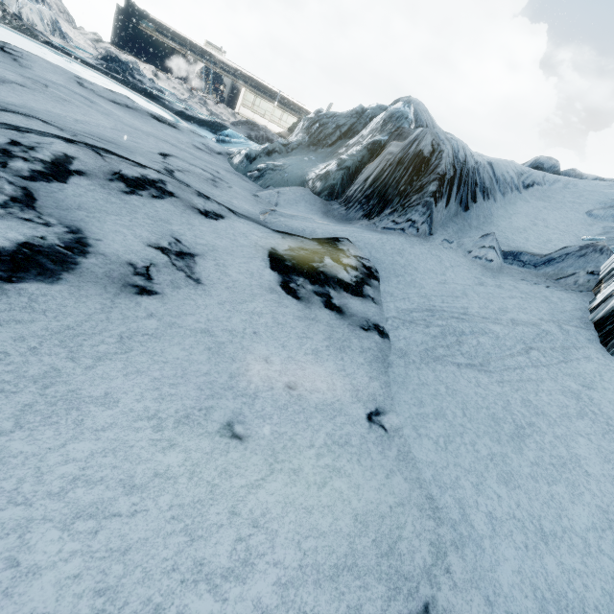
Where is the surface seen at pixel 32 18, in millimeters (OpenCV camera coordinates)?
(-18592, -19500, 20766)

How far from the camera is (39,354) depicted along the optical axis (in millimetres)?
1672

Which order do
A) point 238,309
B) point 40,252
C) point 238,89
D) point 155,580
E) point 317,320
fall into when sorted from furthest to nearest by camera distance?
point 238,89, point 317,320, point 238,309, point 40,252, point 155,580

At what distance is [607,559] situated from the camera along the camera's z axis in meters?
1.88

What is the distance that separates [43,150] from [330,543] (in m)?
4.19

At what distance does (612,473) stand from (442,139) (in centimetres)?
707

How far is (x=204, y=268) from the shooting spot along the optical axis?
122 inches

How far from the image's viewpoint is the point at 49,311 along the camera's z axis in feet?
6.19

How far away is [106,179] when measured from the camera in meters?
3.34

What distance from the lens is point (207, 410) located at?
1897mm

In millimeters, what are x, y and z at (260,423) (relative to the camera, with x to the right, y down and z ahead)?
(-300, 752, 1981)

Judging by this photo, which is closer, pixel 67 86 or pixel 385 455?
pixel 385 455

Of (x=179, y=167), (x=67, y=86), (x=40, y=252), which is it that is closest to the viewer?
(x=40, y=252)

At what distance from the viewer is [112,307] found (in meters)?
2.16

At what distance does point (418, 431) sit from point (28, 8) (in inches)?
1347

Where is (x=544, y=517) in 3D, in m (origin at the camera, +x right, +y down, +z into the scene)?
(1.58, 1.40, 2.04)

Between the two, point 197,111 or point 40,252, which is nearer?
point 40,252

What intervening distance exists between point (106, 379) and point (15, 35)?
910 inches

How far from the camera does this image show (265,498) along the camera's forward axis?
5.29 ft

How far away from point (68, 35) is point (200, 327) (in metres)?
38.3

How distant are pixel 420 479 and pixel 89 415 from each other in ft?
6.77

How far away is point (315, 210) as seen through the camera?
8242 mm

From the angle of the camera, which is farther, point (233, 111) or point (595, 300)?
point (233, 111)
